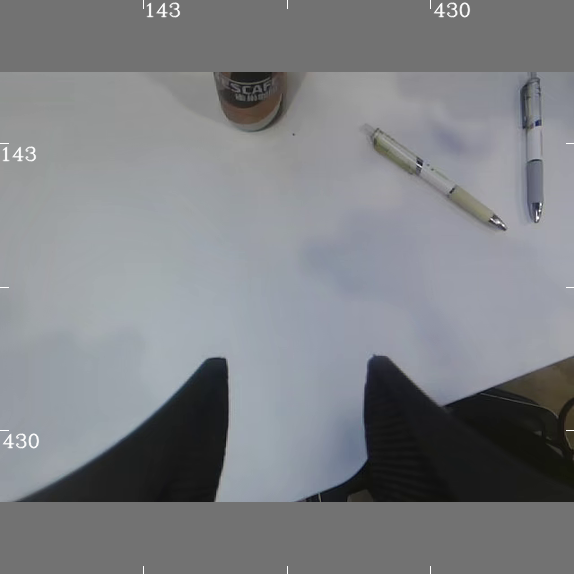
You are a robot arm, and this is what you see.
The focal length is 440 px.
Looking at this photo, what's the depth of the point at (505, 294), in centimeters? 35.5 cm.
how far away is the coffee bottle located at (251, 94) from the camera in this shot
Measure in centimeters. 33.7 cm.
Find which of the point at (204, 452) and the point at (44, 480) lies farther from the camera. The point at (44, 480).
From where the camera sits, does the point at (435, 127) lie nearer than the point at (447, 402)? No.
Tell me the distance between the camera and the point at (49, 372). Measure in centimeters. 33.9 cm.
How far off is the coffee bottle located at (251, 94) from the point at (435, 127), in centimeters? 16.6 cm.
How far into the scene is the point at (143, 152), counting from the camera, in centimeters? 38.3 cm.
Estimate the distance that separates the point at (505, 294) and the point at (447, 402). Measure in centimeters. 9.8 cm.
